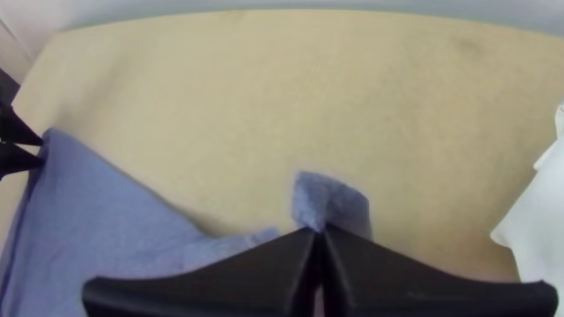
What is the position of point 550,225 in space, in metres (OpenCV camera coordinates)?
(0.156, 0.042, 0.150)

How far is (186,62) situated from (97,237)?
245mm

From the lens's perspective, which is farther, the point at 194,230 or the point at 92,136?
the point at 92,136

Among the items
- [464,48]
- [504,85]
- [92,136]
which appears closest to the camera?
[504,85]

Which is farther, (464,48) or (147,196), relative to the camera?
(147,196)

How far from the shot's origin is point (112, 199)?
36.0 centimetres

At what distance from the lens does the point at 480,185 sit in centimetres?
24.1

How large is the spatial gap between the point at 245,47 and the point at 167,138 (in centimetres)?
14.2

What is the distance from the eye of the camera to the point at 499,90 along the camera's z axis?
0.268 m

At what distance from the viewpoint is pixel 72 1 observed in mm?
590

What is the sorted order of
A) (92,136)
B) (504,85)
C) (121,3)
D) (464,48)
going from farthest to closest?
(121,3) > (92,136) > (464,48) > (504,85)

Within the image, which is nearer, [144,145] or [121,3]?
[144,145]

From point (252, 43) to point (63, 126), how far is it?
0.342m

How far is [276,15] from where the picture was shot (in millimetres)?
407

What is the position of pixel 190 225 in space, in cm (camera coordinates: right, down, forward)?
(-8.8, 6.4, 31.1)

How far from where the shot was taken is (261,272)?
0.062 m

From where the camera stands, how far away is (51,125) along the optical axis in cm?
48.3

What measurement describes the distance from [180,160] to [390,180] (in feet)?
0.699

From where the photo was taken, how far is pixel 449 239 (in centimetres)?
23.2

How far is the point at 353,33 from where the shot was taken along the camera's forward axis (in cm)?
35.2

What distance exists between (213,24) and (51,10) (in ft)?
1.807

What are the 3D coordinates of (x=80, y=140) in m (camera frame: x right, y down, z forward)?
(-0.297, -0.023, 0.432)

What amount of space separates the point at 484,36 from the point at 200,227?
1.154ft
